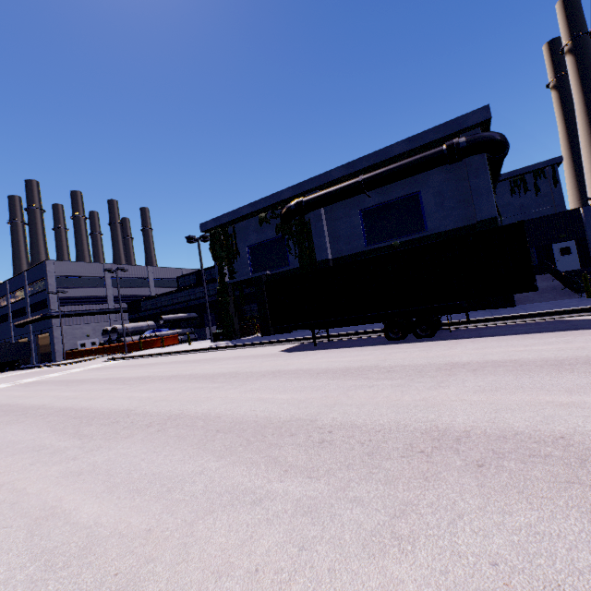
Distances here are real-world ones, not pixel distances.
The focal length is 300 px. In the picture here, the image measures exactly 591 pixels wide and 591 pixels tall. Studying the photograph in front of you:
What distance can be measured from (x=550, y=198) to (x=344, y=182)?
113ft

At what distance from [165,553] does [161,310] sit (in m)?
47.5

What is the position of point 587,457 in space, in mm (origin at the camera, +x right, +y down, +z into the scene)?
(2685, 1489, 2715)

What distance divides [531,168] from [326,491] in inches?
1961

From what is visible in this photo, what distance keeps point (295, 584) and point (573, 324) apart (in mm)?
11657

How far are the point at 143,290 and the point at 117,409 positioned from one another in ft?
179

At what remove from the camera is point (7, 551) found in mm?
2666

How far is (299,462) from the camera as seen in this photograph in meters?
3.45

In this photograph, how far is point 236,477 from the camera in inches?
131

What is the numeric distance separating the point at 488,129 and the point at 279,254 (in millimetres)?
15298

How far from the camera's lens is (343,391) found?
236 inches

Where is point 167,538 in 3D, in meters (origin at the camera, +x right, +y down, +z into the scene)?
(-1.09, 2.07, 2.51)

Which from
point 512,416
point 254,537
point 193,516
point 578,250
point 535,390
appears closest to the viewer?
point 254,537

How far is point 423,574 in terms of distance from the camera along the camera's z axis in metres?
1.83

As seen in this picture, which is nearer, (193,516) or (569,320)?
(193,516)

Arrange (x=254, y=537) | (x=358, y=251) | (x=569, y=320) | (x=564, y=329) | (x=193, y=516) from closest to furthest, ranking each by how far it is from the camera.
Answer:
(x=254, y=537), (x=193, y=516), (x=564, y=329), (x=569, y=320), (x=358, y=251)

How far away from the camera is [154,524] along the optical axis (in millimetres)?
2721

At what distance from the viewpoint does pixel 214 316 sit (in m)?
42.6

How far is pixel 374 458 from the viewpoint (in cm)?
328

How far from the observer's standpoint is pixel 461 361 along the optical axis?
696cm

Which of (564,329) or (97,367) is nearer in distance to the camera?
(564,329)

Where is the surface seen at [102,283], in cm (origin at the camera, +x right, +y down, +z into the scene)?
(-3278, -196, 5006)

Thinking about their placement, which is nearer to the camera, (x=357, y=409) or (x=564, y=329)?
(x=357, y=409)
